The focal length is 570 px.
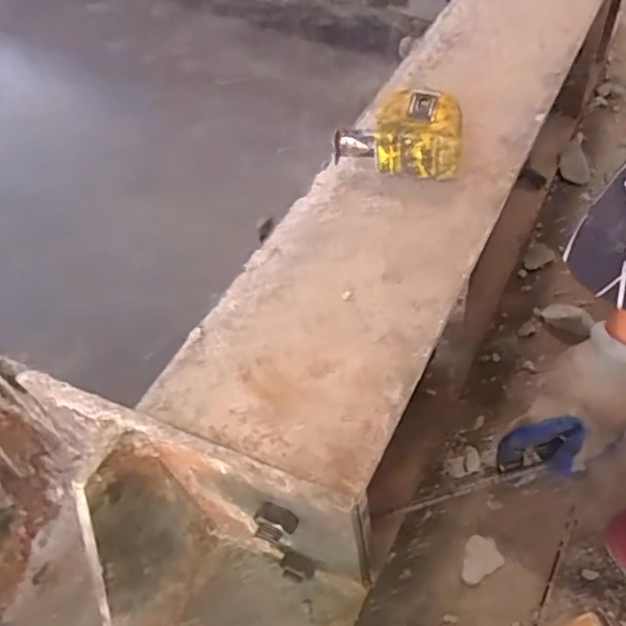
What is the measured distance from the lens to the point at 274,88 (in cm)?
92.4

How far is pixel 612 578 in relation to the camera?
416mm

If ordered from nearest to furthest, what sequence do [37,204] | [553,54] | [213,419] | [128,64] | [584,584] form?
[213,419] → [584,584] → [553,54] → [37,204] → [128,64]

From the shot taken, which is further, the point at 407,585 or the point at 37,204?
the point at 37,204

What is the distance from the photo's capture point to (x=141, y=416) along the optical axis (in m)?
0.34

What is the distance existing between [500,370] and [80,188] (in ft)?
1.86

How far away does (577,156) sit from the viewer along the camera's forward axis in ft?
2.46

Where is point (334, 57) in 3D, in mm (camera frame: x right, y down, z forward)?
(44, -383, 959)

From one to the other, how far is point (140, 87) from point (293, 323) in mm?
699

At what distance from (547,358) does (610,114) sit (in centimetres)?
44.0

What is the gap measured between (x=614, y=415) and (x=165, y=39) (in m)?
0.93

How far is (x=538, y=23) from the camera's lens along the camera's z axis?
586mm

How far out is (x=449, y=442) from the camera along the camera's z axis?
0.52 meters

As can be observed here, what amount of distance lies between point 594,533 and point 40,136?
0.84m

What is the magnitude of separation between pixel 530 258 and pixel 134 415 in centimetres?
48.4

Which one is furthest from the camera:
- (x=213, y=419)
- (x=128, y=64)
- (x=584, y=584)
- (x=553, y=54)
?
(x=128, y=64)

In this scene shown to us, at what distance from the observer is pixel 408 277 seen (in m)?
0.39

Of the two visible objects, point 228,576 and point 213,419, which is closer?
point 213,419

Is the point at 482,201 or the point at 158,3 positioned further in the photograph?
the point at 158,3

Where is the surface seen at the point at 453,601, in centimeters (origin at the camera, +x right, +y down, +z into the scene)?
(11.3, 23.7, 43.0)

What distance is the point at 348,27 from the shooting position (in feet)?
3.30

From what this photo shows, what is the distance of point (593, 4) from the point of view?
23.64 inches

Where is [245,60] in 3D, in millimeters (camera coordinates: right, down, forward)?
(-90, -372, 969)
